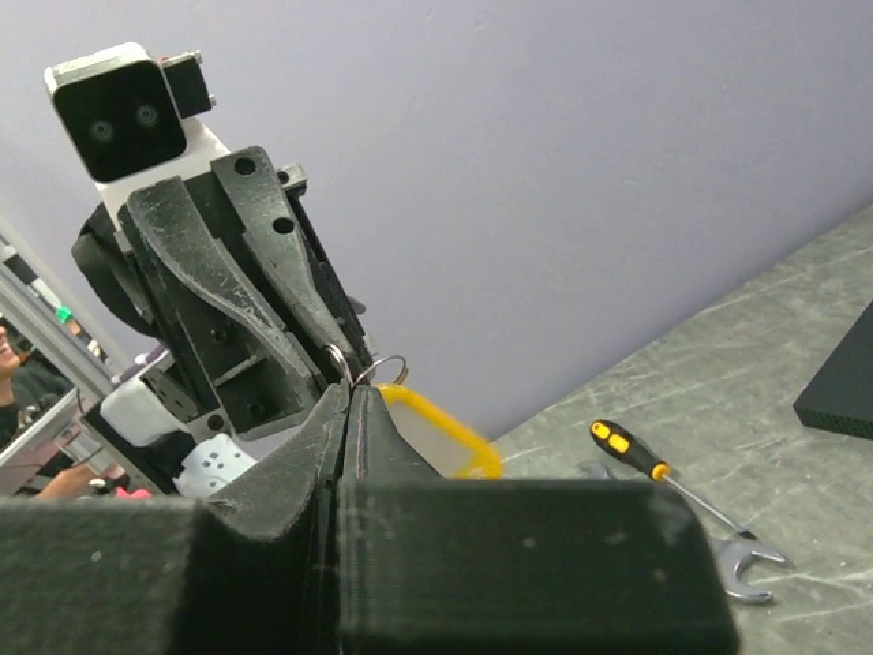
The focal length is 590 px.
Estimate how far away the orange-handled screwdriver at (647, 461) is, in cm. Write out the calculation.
True size ≈ 17.6 cm
Opposite edges: (591, 424), (752, 532)
Size in the image = √((752 - 591)² + (532 - 424)²) = 194 px
Depth = focal length × true size / size in the image = 590 × 17.6 / 194 = 53.5 cm
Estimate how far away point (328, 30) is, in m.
0.608
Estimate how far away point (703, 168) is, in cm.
66.6
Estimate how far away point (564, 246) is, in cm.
69.4
